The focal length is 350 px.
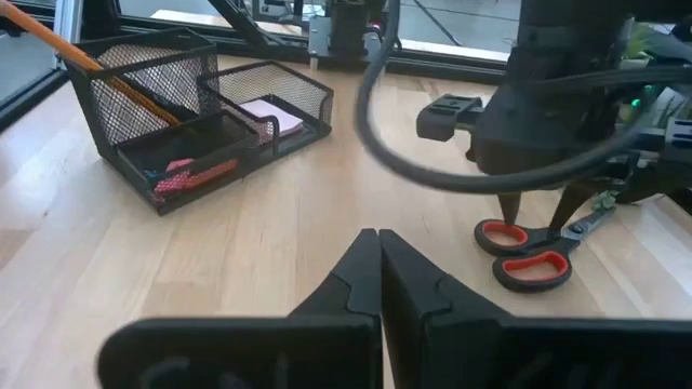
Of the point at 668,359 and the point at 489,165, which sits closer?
the point at 668,359

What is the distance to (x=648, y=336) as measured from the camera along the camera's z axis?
34mm

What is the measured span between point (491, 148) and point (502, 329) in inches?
7.00

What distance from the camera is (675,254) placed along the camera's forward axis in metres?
0.331

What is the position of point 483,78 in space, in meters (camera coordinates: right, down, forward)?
(0.240, -0.199, 0.601)

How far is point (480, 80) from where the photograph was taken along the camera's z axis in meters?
0.601

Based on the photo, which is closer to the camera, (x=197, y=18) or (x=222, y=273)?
(x=222, y=273)

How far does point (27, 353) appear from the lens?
0.624ft

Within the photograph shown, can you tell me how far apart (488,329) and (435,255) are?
25.6 cm

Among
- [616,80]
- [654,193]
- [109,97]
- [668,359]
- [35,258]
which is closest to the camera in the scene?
[668,359]

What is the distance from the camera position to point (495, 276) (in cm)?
27.8

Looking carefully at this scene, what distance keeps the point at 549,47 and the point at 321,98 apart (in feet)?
0.781

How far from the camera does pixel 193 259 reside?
0.825 ft

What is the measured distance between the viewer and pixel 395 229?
12.01 inches

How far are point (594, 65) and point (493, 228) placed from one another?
0.161 m

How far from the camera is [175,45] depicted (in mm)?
314

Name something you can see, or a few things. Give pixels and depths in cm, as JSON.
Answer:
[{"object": "orange pencil", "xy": [97, 66], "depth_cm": 24.3}, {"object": "organizer", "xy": [205, 119], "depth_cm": 33.6}]

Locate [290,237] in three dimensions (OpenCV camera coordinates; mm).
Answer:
(-44, 35, 282)
